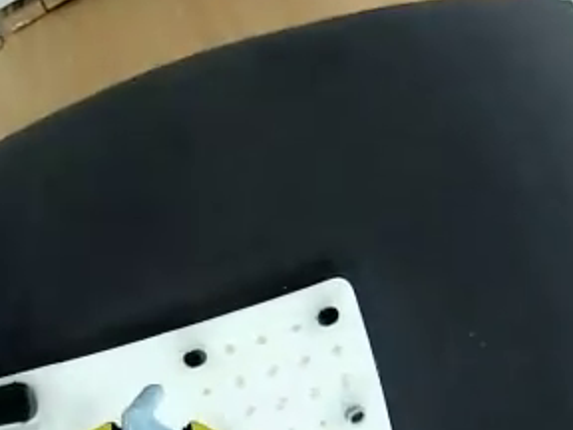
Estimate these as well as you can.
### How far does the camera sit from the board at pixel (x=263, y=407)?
22.4cm.

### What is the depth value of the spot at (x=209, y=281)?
25.1cm.

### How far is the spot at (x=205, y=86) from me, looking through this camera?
28.7cm.

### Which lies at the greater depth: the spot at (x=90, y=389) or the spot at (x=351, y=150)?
The spot at (x=351, y=150).

